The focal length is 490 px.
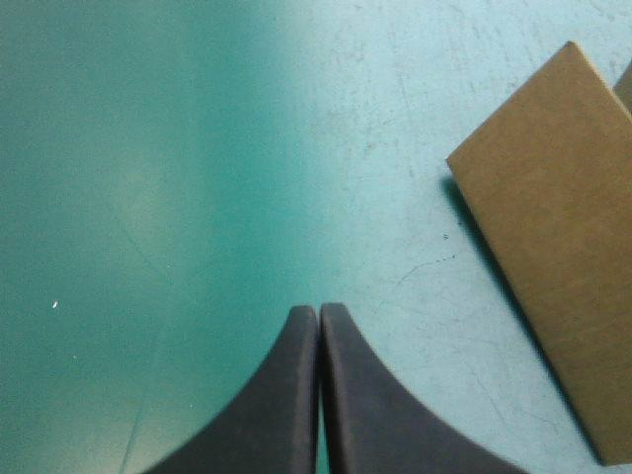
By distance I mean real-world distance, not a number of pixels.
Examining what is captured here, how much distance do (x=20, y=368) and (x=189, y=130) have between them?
178 millimetres

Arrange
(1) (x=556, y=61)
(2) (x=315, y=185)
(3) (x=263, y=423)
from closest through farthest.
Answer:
(3) (x=263, y=423) < (1) (x=556, y=61) < (2) (x=315, y=185)

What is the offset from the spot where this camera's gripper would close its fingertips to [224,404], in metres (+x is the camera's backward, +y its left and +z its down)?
(-0.139, 0.048, 0.070)

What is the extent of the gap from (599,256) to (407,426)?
0.630ft

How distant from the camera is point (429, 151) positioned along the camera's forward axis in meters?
0.325

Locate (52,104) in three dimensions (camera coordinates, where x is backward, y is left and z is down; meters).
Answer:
(-0.363, 0.191, -0.080)

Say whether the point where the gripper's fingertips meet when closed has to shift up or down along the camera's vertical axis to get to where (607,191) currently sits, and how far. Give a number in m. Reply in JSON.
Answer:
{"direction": "up", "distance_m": 0.041}

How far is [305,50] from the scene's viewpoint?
37.4 cm

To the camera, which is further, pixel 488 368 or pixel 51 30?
pixel 51 30

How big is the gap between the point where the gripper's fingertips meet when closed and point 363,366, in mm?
35

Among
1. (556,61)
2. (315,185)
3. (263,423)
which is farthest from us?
(315,185)

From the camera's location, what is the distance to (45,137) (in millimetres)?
349

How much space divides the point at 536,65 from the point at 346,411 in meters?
0.347

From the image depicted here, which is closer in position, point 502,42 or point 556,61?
point 556,61

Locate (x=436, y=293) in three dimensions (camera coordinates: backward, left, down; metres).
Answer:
(-0.280, -0.071, 0.047)

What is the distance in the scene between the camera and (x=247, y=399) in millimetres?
77

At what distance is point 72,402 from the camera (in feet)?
0.868

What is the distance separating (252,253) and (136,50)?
200 mm

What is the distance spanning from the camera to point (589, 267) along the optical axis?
22.7 centimetres

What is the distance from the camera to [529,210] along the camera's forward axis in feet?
0.825

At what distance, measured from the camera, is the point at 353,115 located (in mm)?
343

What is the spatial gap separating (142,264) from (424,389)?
0.178 meters

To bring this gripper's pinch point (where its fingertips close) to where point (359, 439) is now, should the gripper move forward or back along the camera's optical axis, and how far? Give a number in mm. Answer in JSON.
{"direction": "back", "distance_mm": 55}

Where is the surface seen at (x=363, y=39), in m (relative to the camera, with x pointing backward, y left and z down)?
(-0.376, -0.040, -0.133)

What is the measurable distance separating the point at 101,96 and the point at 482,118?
274mm

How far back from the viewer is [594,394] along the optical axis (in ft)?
0.772
